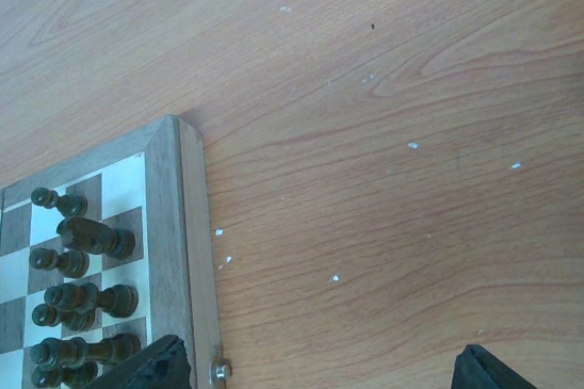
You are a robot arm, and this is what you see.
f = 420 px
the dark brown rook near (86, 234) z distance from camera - 20cm
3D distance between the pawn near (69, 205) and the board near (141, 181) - 5cm
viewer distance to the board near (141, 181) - 24cm
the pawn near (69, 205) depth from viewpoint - 24cm
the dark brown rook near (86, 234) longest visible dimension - 4cm
